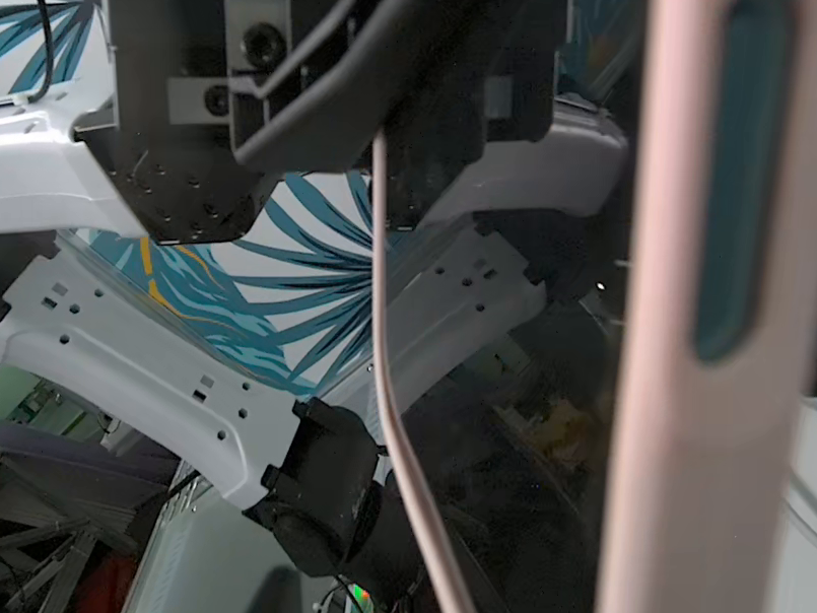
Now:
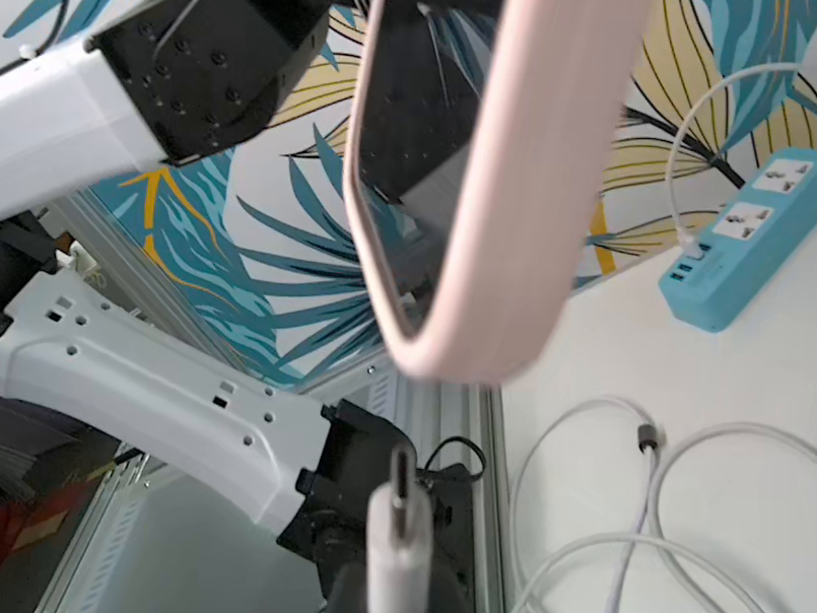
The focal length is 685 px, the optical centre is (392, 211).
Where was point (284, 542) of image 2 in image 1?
[260, 528]
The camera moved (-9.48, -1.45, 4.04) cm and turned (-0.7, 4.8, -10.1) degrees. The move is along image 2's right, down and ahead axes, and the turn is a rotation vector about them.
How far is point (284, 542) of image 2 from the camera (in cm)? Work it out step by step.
In image 1: (260, 528)
Lens distortion: small, but non-square pixels can throw off triangulation
Depth by eye ≈ 41.3 cm
